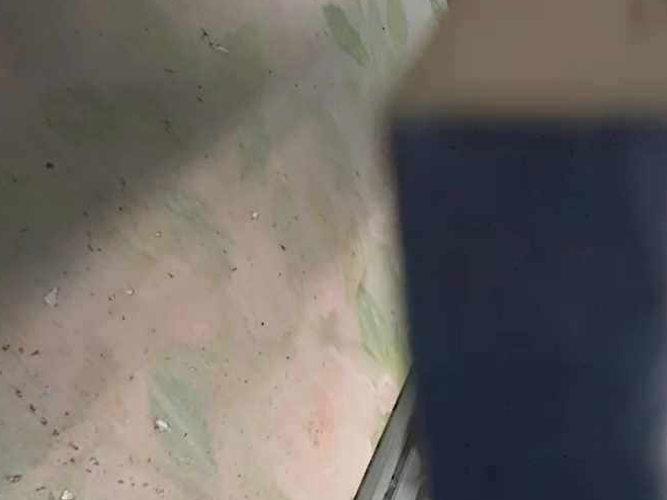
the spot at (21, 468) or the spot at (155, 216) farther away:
the spot at (155, 216)
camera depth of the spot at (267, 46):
40 cm
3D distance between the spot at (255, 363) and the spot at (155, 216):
8 cm
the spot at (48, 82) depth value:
29 cm
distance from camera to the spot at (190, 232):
33 cm
